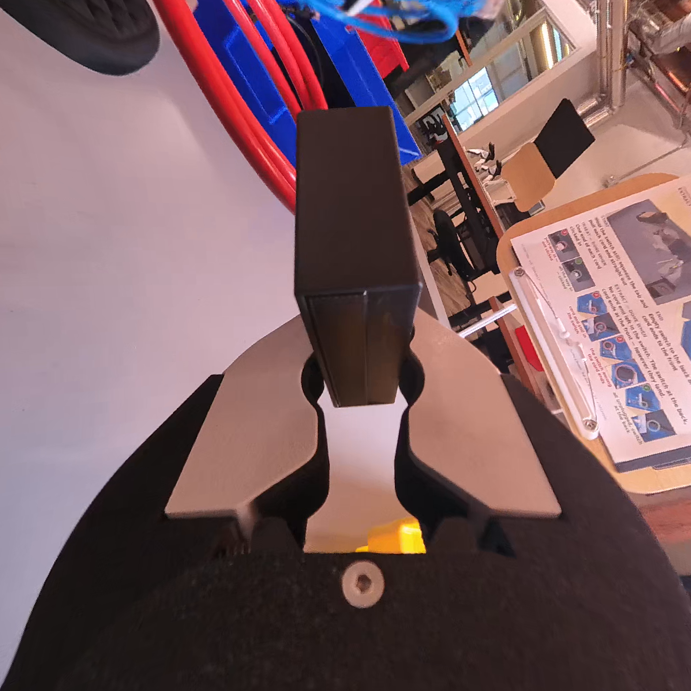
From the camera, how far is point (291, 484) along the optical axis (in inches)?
2.73

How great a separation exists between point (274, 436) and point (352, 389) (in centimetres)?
3.7

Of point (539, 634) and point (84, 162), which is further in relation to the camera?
point (84, 162)

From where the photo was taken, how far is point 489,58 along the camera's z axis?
471.8cm

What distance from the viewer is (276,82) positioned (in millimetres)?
178

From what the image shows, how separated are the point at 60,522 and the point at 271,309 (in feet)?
0.578

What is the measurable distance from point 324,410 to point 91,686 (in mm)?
241

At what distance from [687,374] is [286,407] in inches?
18.21

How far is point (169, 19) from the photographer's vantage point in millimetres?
93

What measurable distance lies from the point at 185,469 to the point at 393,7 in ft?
0.918

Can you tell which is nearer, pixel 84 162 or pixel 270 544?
pixel 270 544

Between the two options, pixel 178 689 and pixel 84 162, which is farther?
pixel 84 162

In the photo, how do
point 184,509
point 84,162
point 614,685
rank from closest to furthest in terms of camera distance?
1. point 614,685
2. point 184,509
3. point 84,162

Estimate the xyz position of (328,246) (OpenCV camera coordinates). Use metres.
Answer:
(-0.003, -0.019, 0.068)

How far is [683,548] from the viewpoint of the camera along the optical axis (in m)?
1.971

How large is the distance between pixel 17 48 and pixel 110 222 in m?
0.105

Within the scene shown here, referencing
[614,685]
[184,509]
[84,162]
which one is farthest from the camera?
[84,162]

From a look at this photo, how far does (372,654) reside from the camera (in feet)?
0.145

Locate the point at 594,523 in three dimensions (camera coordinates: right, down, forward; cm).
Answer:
(4.3, 3.0, 5.9)

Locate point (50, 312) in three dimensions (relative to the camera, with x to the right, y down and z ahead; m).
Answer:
(-0.128, -0.015, 0.162)

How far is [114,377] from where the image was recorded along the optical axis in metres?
0.172

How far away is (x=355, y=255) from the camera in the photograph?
0.067 m

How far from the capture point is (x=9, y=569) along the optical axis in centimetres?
12.4
